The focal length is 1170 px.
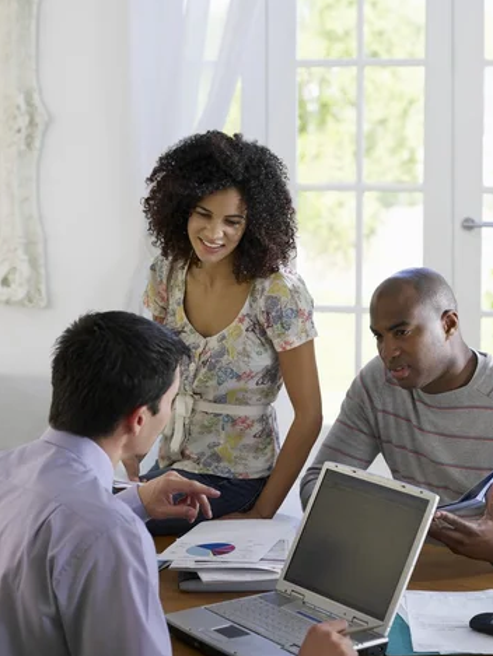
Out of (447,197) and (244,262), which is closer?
(244,262)

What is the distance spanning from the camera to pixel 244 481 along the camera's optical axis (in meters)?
2.62

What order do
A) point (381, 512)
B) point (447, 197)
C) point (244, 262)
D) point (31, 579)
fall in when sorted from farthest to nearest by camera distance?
point (447, 197), point (244, 262), point (381, 512), point (31, 579)

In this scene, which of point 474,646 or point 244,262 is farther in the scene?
point 244,262

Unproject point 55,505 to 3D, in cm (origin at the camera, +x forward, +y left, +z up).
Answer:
(141, 23, -21)

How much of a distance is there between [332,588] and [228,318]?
3.27ft

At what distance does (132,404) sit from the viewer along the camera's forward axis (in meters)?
1.53

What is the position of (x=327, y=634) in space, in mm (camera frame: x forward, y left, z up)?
(1521, -105, -399)

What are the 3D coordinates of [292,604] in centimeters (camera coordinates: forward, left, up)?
(173, -7, -41)

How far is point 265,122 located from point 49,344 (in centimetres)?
111

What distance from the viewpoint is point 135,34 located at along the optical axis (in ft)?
12.7

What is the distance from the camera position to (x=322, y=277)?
13.0 ft

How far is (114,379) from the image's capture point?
4.99ft

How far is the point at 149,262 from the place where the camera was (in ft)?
12.9

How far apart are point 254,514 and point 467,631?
880 millimetres

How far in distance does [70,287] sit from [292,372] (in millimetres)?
1738

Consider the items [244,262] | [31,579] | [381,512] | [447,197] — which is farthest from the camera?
[447,197]

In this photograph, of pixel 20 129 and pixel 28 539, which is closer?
pixel 28 539

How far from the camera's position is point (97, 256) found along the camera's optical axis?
4.09 m

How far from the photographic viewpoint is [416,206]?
12.7 ft

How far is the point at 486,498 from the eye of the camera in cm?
194

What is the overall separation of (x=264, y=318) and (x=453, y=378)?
0.49 m

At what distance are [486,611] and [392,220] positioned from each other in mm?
2301
